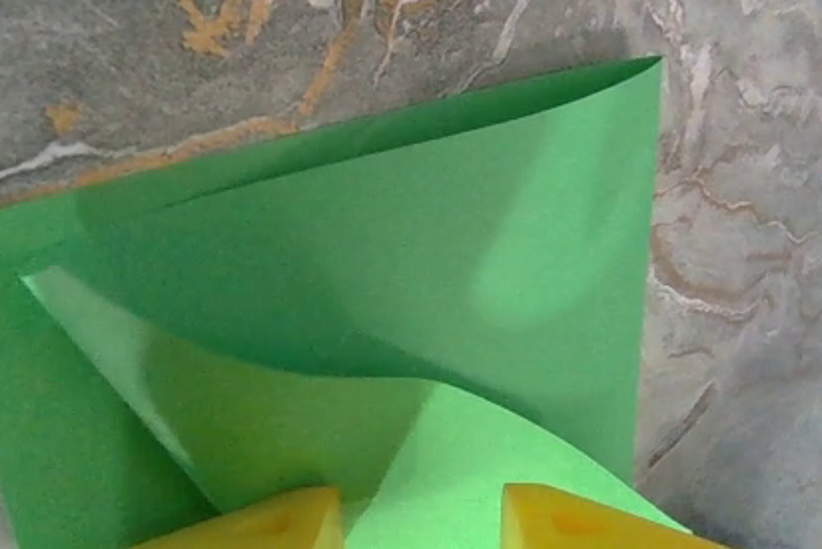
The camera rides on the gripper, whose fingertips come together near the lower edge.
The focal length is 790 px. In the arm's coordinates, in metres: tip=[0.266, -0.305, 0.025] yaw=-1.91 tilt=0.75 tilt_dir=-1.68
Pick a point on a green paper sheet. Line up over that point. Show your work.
Green paper sheet: pixel (386, 308)
Spot straight below the gripper: (385, 506)
Offset right in the picture ≈ 0.001 m
Offset up in the picture ≈ 0.026 m
Picture right, in the arm's axes = (cos(yaw), sin(yaw)) = (cos(-1.91), sin(-1.91)) = (-0.333, -0.943)
Picture up, in the arm's axes = (-sin(yaw), cos(yaw)) = (0.943, -0.333)
Move = offset right · picture right + offset up · picture up = 0.001 · (-0.333, -0.943) + 0.026 · (0.943, -0.333) = (0.024, -0.010) m
New position = tip + move = (0.266, -0.305) + (0.024, -0.010) = (0.290, -0.315) m
Length of the move = √(0.024² + (-0.010)²) = 0.026 m
Lined up before the move (within 0.02 m)? 0.026 ≥ 0.02, so no
